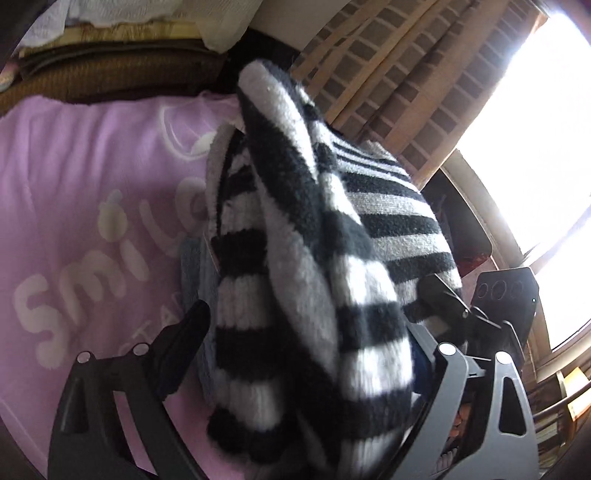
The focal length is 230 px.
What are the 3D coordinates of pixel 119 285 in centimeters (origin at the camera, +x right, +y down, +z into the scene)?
(-13.5, 3.3, 13.6)

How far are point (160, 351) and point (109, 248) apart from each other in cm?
12.9

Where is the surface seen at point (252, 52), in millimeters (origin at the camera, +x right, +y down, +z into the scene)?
(-112, -516, 448)

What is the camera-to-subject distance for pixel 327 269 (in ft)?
0.209

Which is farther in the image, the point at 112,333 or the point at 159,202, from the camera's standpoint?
the point at 159,202

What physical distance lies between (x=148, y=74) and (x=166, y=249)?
0.452 meters

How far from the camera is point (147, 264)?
0.521ft

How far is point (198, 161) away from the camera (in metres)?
0.217

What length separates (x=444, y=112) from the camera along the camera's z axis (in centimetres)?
27.5

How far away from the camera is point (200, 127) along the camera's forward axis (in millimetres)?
229

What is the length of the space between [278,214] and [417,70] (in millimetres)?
410

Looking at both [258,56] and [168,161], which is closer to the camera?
[168,161]

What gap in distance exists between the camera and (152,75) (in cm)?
32.5

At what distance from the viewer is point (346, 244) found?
67 mm

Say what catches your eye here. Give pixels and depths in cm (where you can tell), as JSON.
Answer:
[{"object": "black-and-white striped knit garment", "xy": [303, 258], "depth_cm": 6.2}, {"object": "bright window", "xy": [535, 110]}, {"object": "purple blanket", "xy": [92, 166]}, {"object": "checked curtain", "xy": [388, 92], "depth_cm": 30.4}]

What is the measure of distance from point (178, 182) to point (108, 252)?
9.7 centimetres

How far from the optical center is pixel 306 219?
64 mm
